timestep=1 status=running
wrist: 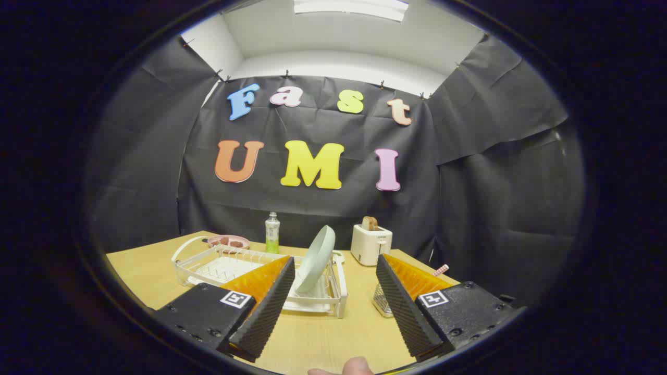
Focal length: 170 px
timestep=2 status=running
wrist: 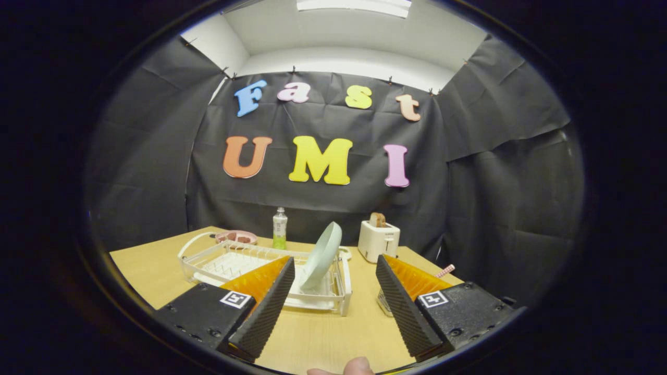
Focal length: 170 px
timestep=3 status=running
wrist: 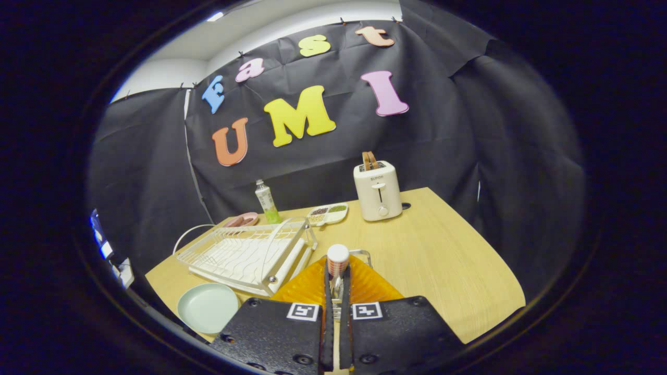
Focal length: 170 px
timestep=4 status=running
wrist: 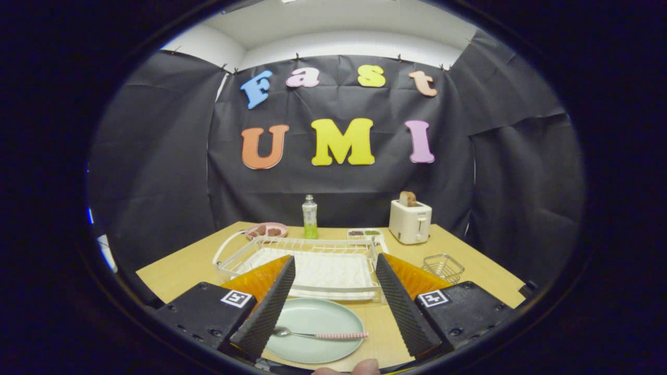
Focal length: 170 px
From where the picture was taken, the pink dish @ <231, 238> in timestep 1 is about 692 millimetres away.
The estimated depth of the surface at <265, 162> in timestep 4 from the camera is 861 millimetres.
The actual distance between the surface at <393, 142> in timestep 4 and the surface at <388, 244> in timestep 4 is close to 595 millimetres.
